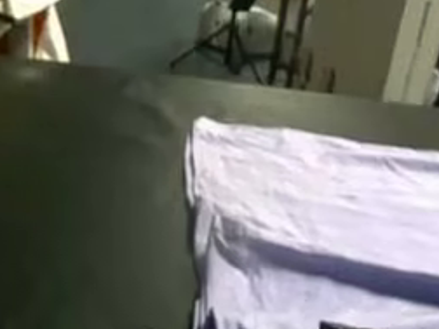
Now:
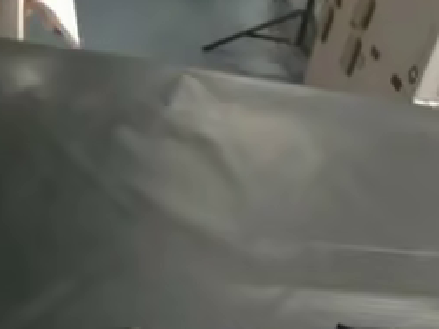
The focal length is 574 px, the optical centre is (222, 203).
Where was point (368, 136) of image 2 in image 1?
[264, 105]
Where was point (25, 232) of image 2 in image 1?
[23, 137]
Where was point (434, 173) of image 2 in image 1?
[308, 122]
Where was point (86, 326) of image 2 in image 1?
[57, 172]
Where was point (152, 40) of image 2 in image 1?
hidden
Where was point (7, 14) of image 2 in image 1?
hidden
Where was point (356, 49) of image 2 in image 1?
hidden
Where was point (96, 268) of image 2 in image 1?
[66, 152]
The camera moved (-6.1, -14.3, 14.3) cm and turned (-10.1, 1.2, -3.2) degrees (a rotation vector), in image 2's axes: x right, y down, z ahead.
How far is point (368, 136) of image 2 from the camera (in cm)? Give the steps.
Same point in image 1: (264, 105)
Lens distortion: small
With the camera's turn undone = (264, 105) rotated by (10.1, -1.2, 3.2) degrees = (262, -1)
Parallax in y = -1 - 136 = -137 px
Pixels from centre = -1 - 203 = -204 px
Depth = (focal length * move down - pixels from centre * move ahead) / parallax = (574 * (-14.3) - (-204) * 14.3) / (-137) = (-8208.2 - (-2917.2)) / (-137) = -5291 / (-137) = 38.6 cm
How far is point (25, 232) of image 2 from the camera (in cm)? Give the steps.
Same point in image 1: (23, 137)
Lens distortion: small
With the camera's turn undone = (23, 137) rotated by (10.1, -1.2, 3.2) degrees = (8, 18)
Parallax in y = 18 - 232 = -214 px
Pixels from centre = 18 - 203 = -185 px
Depth = (focal length * move down - pixels from centre * move ahead) / parallax = (574 * (-14.3) - (-185) * 14.3) / (-214) = (-8208.2 - (-2645.5)) / (-214) = -5562.7 / (-214) = 26.0 cm
